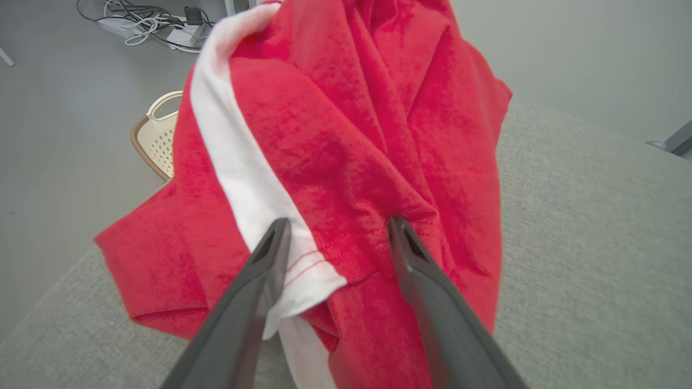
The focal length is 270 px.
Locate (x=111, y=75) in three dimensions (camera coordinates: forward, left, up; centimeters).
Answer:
(102.3, 94.9, 53.0)

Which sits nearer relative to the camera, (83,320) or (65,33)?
(83,320)

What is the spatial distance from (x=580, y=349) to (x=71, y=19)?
2.077 meters

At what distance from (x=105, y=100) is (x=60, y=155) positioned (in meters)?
0.301

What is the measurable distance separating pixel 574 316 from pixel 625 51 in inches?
22.49

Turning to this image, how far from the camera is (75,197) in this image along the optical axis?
2.219ft

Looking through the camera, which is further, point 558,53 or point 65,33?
point 65,33

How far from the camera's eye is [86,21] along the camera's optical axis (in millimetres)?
1193

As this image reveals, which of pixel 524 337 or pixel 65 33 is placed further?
pixel 65 33

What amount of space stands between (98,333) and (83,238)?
713 mm

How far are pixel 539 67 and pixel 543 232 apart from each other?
1.692 feet

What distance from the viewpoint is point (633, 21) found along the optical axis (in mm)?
398

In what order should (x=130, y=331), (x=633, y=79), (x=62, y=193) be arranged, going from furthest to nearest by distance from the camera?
(x=62, y=193) > (x=633, y=79) > (x=130, y=331)

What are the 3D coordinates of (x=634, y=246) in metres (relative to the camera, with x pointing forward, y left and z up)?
(0.167, -0.191, -0.026)

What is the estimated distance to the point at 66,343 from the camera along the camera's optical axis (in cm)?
12.1

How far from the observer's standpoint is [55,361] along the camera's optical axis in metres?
0.116

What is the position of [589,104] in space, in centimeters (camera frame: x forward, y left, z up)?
(50.7, -48.3, 20.4)

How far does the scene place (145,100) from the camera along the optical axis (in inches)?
36.92

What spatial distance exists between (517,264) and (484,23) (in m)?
0.550

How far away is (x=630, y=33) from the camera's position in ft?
1.342

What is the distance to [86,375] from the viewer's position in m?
0.114

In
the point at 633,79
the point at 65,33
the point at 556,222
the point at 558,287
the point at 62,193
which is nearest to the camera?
the point at 558,287

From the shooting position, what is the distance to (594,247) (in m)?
0.163
